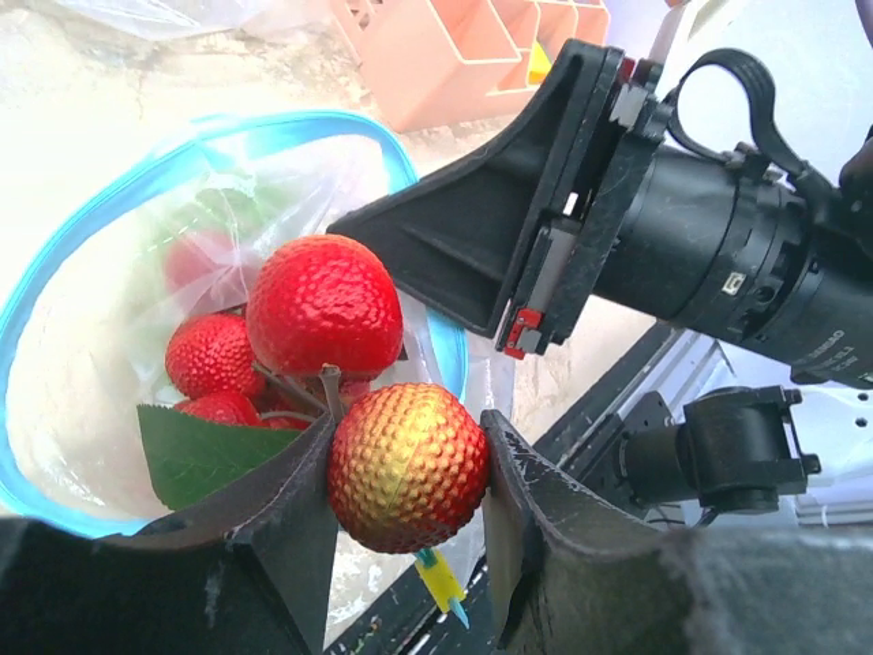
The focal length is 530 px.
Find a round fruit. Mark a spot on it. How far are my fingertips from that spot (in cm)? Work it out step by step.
Where the fingertips would meet: at (413, 421), depth ≈ 14.8 cm
Round fruit: at (407, 467), depth ≈ 10.7 cm
Ahead = object depth - fingertip depth = 10.7 - 14.8 = -4.1 cm
Right of the fingertips ≈ 0.1 cm
Down from the fingertips ≈ 0.2 cm
Distance = √(ahead² + right² + down²) = √((-4.1)² + 0.1² + 0.2²) = 4.1 cm
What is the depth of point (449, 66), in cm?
38.6
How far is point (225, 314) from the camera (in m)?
0.210
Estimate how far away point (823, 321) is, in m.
0.164
